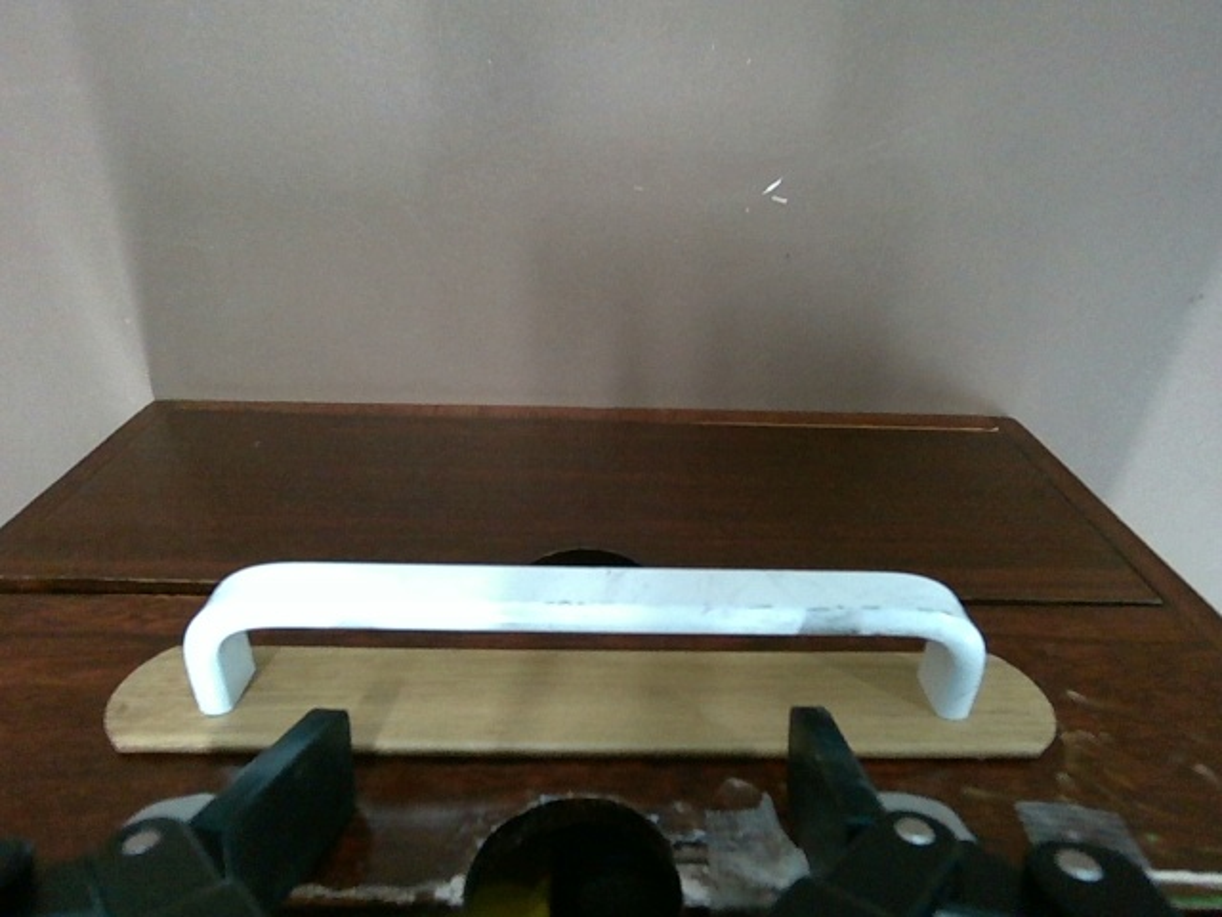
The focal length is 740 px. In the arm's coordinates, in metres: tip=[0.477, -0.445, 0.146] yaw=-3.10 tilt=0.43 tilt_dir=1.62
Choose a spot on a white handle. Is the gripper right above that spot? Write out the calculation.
White handle: at (329, 597)
Going straight down, the gripper lands at: (570, 746)
Error right in the picture ≈ -0.044 m
Error up in the picture ≈ 0.043 m
Picture right, in the arm's axes = (cos(yaw), sin(yaw)) = (cos(-3.10), sin(-3.10)) = (-0.999, -0.042)
Picture up, in the arm's axes = (-sin(yaw), cos(yaw)) = (0.042, -0.999)
Move = error right · picture right + error up · picture up = -0.044 · (-0.999, -0.042) + 0.043 · (0.042, -0.999) = (0.046, -0.041) m
Target = tip + move = (0.477, -0.445) + (0.046, -0.041) = (0.523, -0.486) m
Length of the move = √(0.046² + (-0.041)²) = 0.062 m
Lined up (within 0.02 m)? 0.062 ≥ 0.02, so no
